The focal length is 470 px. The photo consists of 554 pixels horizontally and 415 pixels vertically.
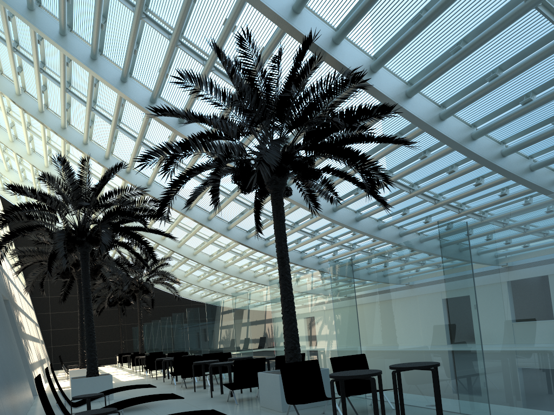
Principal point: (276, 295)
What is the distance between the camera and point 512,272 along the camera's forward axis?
5.81 metres

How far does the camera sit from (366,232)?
655 inches

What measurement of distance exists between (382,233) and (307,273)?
7219 millimetres

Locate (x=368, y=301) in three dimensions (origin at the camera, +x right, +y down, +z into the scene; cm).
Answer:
(166, 12, 857)

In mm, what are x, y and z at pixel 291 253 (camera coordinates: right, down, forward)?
(700, -1954, 22200)

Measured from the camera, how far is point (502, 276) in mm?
5929

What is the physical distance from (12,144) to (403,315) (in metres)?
23.2

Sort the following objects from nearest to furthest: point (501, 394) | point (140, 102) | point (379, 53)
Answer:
point (501, 394), point (379, 53), point (140, 102)

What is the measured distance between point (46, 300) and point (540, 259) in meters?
35.4

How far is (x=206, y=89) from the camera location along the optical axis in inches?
313

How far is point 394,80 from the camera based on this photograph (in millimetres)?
9898

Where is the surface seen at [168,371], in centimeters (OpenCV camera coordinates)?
(-400, 282, 1739)

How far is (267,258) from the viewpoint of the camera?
23.7 m

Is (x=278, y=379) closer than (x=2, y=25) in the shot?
Yes

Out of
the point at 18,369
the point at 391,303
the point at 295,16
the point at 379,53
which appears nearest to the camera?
the point at 391,303

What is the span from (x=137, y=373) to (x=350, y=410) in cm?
1666

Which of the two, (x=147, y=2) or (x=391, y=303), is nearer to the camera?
(x=391, y=303)

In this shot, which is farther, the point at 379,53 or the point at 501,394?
the point at 379,53

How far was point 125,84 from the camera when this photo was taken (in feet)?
45.0

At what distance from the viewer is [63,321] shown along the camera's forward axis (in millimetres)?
35002

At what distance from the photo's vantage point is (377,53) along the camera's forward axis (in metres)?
9.71

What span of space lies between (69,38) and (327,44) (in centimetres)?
816

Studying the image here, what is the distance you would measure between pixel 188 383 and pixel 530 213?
11.6 metres
